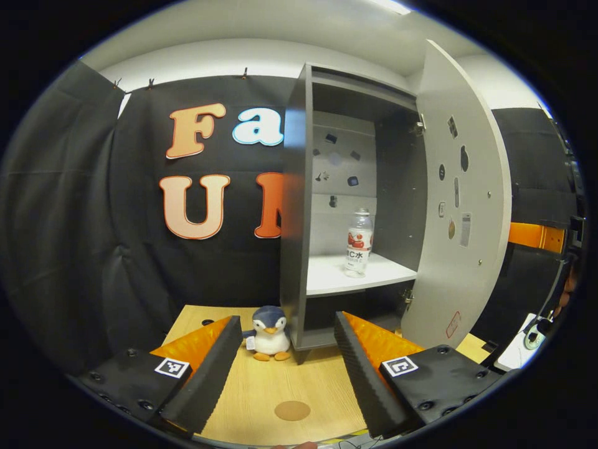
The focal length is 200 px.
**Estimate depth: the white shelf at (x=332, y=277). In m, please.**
0.495

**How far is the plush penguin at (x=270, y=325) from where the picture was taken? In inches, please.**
19.1

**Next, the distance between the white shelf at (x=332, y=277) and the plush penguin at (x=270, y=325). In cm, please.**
23.3

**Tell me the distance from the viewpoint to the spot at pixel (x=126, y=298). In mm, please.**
608

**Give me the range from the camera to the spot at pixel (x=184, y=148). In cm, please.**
74.0

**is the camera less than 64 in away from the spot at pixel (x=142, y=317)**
Yes

